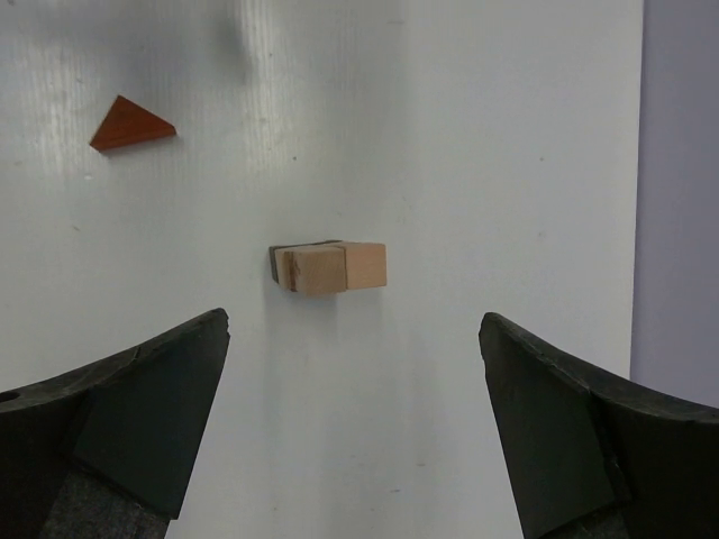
Check if the point at (x=240, y=500) is closer to camera than the point at (x=7, y=431). (Y/N)
N
What distance is the point at (x=415, y=392) from the camera at? Use a full sentence.
The point at (x=415, y=392) appears at a camera distance of 44.7 centimeters.
How far into the scene is the point at (x=618, y=513), counting from the camera? Use a full sentence.
The point at (x=618, y=513) sits 6.9 centimeters from the camera.
Please tell me the depth of the point at (x=173, y=88) as seen from the camera. Use a full sentence.
The camera is separated from the point at (x=173, y=88) by 34.8 centimeters.
What's the z-distance of the point at (x=363, y=257) from the camera? Use a full sentence.
The point at (x=363, y=257) sits 30.6 centimeters from the camera.
Say the depth of the point at (x=226, y=371). Use a full sentence.
From the viewpoint of this photo, the point at (x=226, y=371) is 38.0 centimeters away.
